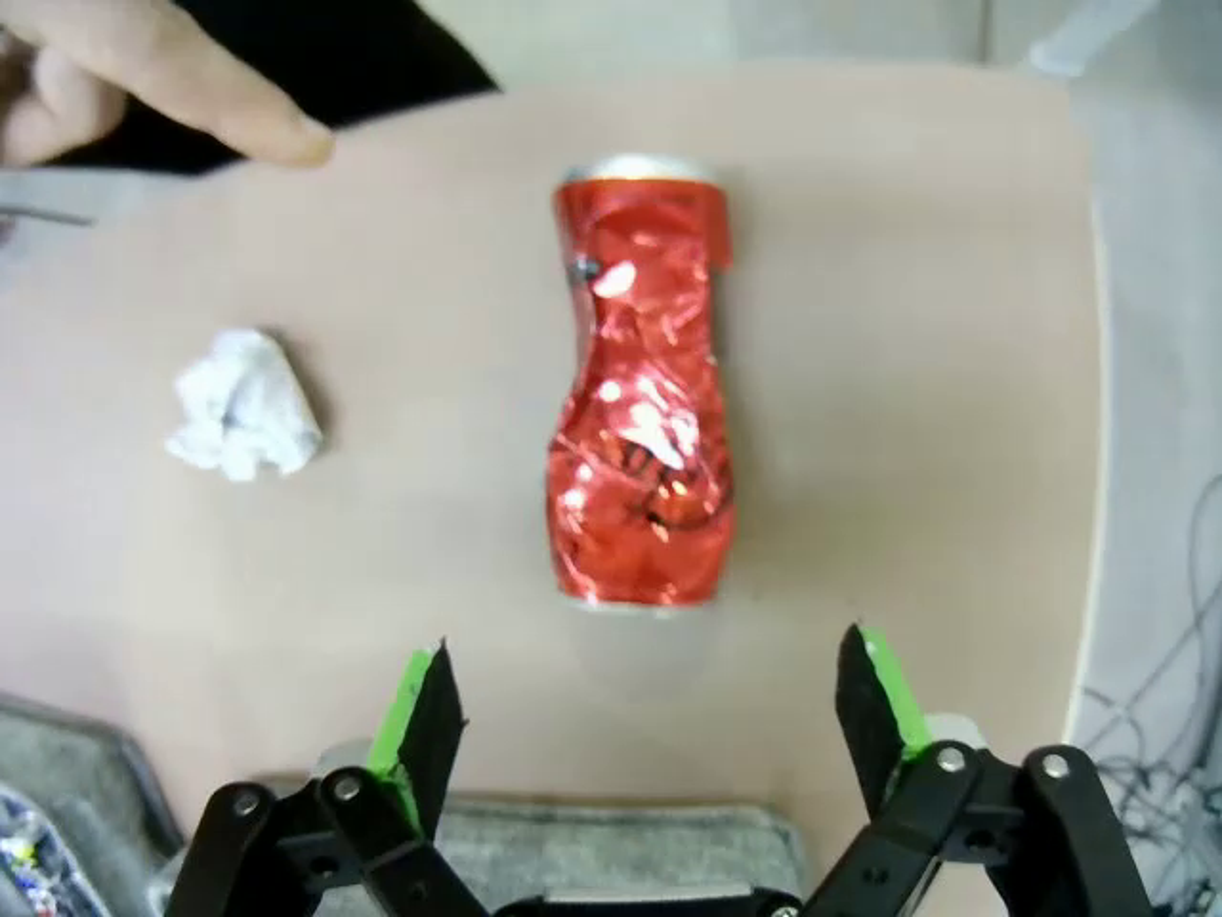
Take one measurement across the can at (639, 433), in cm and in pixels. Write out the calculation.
Actual size ~ 12.4 cm
Endpoints: (639, 155), (639, 604)
Size in pixels = 604 - 155 = 449 px
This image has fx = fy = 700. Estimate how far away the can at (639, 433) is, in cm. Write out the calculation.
Distance from the camera = focal length * actual size / size in pixels = 700 * 12.4 / 449 = 19.3 cm
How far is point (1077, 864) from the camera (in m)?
0.07
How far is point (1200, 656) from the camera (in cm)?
100.7
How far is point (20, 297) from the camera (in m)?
0.28
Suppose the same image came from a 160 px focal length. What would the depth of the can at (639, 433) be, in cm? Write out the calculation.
Distance from the camera = focal length * actual size / size in pixels = 160 * 12.4 / 449 = 4.4 cm
